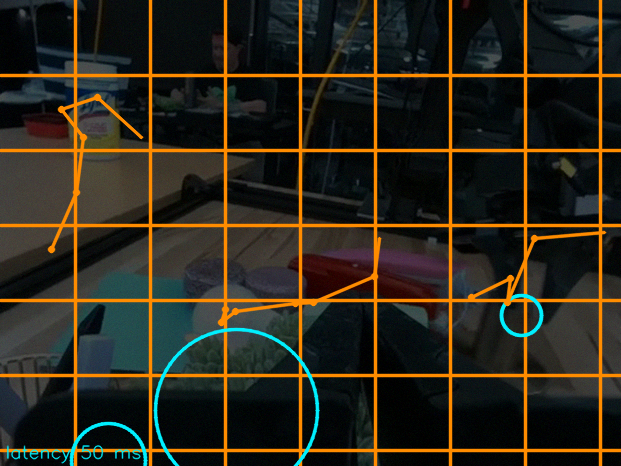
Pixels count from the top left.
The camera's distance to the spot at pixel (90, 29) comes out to 10 ft.
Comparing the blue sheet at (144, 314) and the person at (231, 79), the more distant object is the person.
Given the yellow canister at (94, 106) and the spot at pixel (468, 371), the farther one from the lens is the yellow canister at (94, 106).
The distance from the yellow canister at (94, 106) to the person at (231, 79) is 6 ft.
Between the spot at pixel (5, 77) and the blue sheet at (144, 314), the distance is 13 ft.
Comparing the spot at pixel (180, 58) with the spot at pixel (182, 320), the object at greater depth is the spot at pixel (180, 58).
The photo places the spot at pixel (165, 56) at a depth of 10 ft.
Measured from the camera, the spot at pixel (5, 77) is 11 ft away.
